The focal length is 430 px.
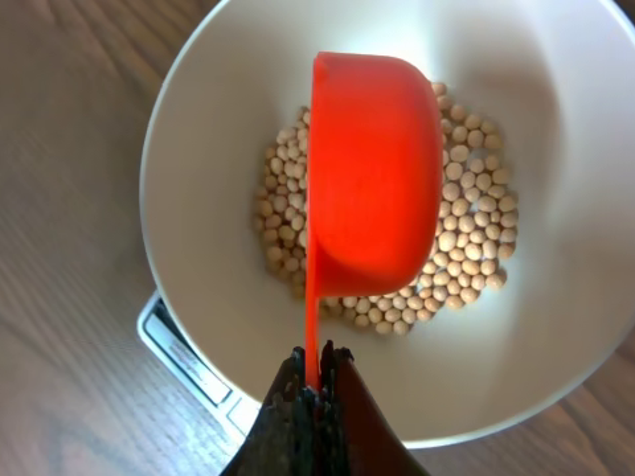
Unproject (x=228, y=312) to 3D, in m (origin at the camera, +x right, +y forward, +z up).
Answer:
(-0.036, 0.171, -0.030)

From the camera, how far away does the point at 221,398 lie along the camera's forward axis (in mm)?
240

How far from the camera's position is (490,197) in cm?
18.4

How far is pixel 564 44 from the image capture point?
0.136 m

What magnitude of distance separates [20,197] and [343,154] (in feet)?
1.009

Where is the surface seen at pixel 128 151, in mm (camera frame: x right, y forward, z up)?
(-126, 282, 58)

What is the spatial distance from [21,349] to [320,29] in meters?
0.297

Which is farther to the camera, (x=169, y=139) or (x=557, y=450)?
(x=557, y=450)

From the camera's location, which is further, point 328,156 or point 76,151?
point 76,151

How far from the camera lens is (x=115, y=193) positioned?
0.928ft

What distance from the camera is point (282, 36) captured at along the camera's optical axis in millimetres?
172

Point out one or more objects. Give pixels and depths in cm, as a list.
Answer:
- red scoop (371, 172): 9.2 cm

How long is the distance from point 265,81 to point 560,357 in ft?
0.496

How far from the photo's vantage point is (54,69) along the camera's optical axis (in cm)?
30.0

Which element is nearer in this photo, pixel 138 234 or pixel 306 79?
pixel 306 79

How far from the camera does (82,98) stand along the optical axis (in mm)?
293

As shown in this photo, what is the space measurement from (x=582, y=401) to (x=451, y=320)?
0.088 metres

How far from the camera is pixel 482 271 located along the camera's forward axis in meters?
0.184
